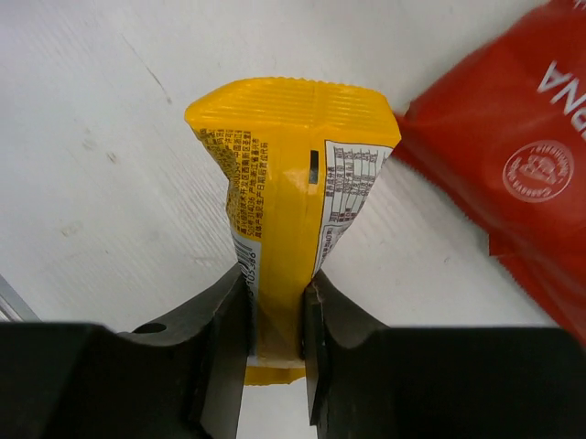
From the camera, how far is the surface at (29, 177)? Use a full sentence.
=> The range from the camera to the surface at (29, 177) is 21.3 cm.
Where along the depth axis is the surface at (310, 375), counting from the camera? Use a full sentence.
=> The range from the camera to the surface at (310, 375) is 9.5 cm.
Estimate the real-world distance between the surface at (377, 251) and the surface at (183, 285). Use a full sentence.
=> The real-world distance between the surface at (377, 251) and the surface at (183, 285) is approximately 12.1 cm.
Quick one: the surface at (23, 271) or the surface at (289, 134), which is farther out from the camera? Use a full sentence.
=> Depth comparison of the surface at (289, 134) and the surface at (23, 271): the farther is the surface at (23, 271).
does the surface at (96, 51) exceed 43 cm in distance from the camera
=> no
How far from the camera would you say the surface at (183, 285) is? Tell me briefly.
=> The surface at (183, 285) is at a depth of 22.2 cm.
